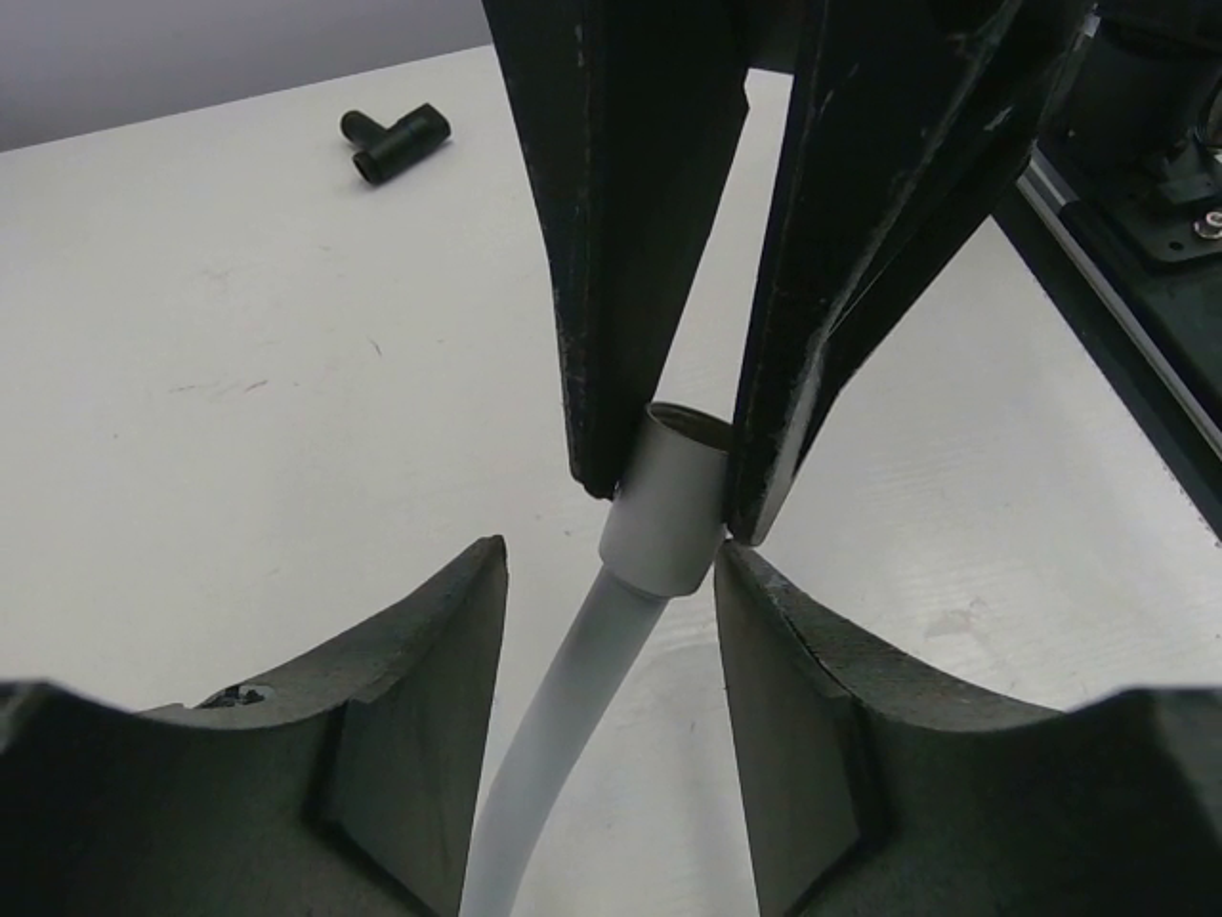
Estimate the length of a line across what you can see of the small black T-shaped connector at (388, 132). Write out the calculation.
Real size: about 6.0 cm
Edges: (353, 155), (430, 106)
Size in the image = sqrt((430 - 353)^2 + (155 - 106)^2) = 91 px
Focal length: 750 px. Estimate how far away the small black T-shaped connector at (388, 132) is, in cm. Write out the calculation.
Depth = focal length * real size / size in the image = 750 * 6.0 / 91 = 49.5 cm
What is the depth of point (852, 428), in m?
0.35
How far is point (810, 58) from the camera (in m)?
0.08
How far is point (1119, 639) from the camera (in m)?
0.28
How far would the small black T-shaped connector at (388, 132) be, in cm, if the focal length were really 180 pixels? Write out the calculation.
Depth = focal length * real size / size in the image = 180 * 6.0 / 91 = 11.9 cm
